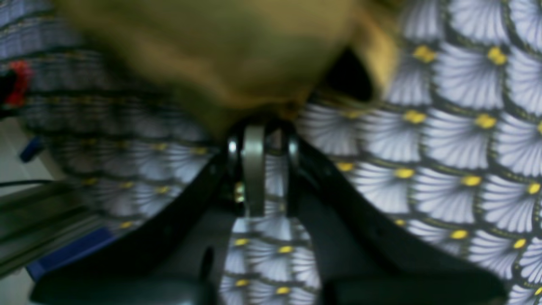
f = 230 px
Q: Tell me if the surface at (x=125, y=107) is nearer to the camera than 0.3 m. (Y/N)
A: Y
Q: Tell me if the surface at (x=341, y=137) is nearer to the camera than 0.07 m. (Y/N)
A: N
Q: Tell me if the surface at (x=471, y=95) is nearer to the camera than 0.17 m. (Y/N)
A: Y
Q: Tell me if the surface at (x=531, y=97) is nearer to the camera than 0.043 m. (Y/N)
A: N
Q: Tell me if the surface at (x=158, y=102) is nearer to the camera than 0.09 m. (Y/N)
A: N
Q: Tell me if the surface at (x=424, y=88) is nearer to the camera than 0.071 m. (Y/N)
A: N
